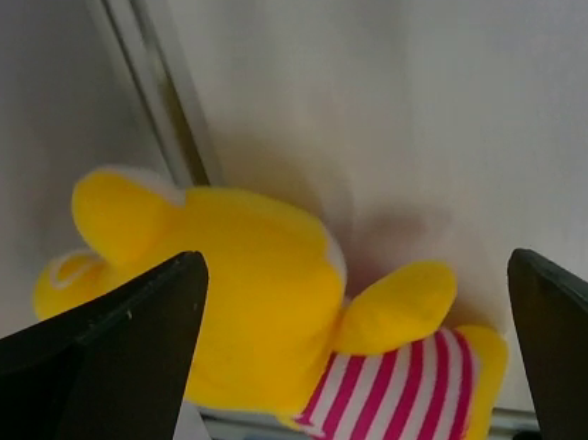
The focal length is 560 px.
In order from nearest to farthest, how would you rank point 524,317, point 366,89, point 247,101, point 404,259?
point 524,317
point 366,89
point 247,101
point 404,259

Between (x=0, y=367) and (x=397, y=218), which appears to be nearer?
(x=0, y=367)

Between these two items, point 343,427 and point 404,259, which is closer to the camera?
point 343,427

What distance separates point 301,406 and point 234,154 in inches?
4.39

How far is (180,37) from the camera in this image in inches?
8.93

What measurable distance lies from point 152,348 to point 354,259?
0.522 feet

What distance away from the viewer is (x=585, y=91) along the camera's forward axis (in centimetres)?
18.0

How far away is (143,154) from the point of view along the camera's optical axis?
0.297 metres

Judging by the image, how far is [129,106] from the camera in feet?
0.934

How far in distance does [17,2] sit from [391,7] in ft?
0.533

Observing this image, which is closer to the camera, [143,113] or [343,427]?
[343,427]

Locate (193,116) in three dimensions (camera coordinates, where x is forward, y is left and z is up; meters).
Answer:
(0.251, 0.044, 0.046)

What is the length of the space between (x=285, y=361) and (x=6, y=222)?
13.6 cm

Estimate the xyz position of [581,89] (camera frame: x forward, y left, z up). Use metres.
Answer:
(0.180, -0.100, 0.045)

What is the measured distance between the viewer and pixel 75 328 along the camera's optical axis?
0.320ft

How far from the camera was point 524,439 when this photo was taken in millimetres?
306

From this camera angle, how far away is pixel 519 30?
0.578 ft

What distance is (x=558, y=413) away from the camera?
0.108m

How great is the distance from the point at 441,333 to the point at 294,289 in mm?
74

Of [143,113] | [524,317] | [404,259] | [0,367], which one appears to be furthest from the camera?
[143,113]

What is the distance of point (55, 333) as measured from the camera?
96 mm

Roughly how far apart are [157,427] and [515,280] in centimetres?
9.1

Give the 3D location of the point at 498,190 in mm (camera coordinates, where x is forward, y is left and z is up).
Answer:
(216, -82, 12)
